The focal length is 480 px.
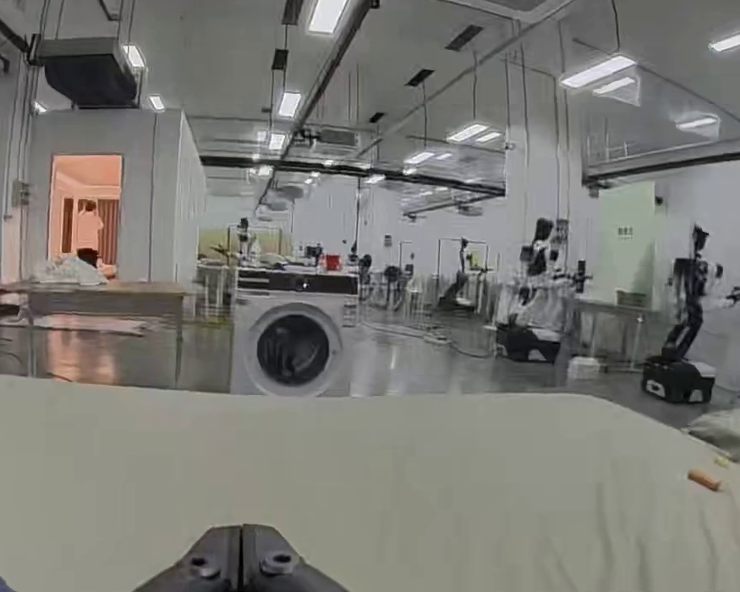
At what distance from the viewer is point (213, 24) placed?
7.636 metres

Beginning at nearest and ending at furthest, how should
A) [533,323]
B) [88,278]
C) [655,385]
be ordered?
[88,278] < [655,385] < [533,323]

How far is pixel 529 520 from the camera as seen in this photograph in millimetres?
636

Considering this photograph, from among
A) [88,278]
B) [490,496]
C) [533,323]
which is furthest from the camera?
[533,323]

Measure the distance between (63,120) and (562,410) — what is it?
24.624 feet

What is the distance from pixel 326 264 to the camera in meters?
2.418

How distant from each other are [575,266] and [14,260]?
28.471ft

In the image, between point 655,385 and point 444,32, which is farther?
point 444,32

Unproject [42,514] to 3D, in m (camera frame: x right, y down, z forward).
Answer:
(-0.385, 0.272, 0.445)

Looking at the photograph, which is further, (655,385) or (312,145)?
(312,145)

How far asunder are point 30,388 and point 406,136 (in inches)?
365.43

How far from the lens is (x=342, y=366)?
7.607 feet

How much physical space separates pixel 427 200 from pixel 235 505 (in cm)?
882.7

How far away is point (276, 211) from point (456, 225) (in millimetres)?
3410

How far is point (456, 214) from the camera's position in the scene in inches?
363.19

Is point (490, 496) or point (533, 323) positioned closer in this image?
point (490, 496)

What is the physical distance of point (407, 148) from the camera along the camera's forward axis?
9.429 metres

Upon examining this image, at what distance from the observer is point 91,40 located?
470.8 centimetres

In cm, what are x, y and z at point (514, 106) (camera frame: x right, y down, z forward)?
(253.9, -310.6, 755.8)

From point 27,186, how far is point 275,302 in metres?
6.072

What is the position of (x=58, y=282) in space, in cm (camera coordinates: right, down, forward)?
(-147.4, -8.3, 195.3)

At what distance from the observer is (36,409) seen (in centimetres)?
76.7

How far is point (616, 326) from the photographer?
586.4 cm
